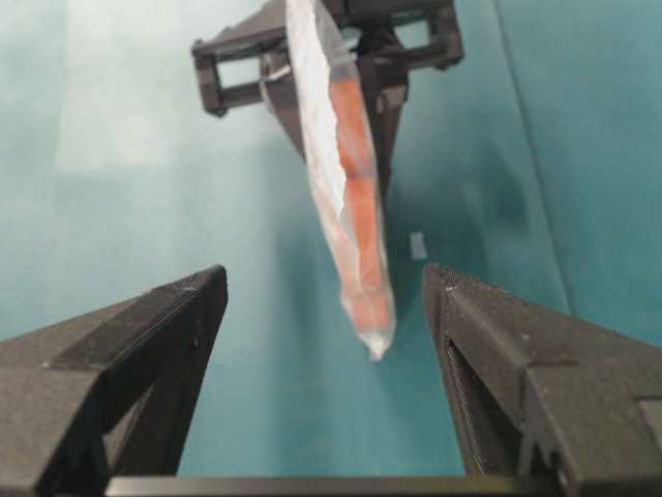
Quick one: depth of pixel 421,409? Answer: 39.0 centimeters
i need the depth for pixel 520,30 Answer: 48.7 centimeters
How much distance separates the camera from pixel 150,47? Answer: 51.1 centimeters
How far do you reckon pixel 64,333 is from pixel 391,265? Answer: 33.5 centimeters
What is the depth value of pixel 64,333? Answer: 9.9 centimeters
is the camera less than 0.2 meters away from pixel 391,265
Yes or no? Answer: no
